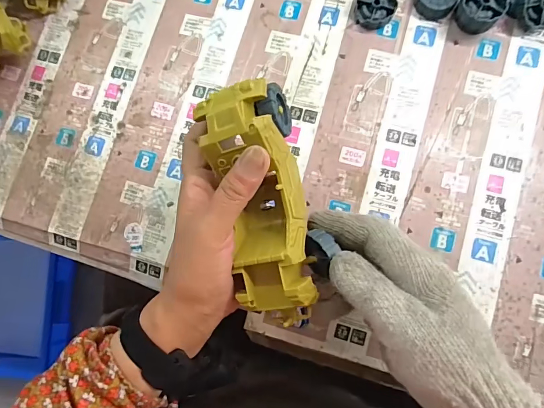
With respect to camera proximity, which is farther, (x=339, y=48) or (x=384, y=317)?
(x=339, y=48)

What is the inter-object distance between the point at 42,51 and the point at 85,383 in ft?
1.21

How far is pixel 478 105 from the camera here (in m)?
0.38

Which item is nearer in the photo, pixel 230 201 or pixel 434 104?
pixel 230 201

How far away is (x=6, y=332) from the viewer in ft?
3.70

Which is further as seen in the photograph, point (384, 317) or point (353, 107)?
point (353, 107)

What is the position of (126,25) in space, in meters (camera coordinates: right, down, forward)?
(-0.162, -0.194, 0.414)

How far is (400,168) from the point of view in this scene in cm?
37.0

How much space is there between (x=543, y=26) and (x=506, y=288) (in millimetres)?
249

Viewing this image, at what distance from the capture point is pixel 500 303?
346 mm

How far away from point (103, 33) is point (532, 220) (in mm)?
471

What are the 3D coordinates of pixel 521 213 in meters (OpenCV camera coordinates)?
(0.222, 0.011, 0.363)

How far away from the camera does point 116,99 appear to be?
39.7 cm

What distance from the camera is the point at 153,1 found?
16.48 inches

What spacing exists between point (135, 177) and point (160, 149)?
0.04 m

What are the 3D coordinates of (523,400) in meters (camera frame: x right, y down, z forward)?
(0.146, 0.116, 0.227)

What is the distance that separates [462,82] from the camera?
1.272 ft

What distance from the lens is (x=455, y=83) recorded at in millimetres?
387

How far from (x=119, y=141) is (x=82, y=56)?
0.376 ft

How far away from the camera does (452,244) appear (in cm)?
35.7

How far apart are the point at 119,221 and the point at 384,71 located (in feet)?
0.99
